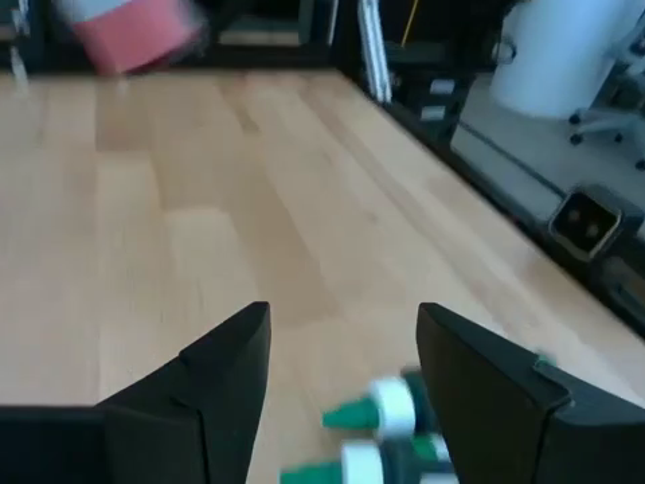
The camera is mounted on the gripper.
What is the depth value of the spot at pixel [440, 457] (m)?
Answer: 0.177 metres
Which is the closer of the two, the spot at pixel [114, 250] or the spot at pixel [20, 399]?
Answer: The spot at pixel [20, 399]
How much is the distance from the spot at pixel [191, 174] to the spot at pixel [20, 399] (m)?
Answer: 0.222 metres
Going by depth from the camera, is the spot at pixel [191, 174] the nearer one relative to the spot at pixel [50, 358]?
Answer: No
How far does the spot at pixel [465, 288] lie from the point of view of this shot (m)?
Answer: 0.311 metres
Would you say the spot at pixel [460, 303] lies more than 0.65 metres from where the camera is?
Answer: No
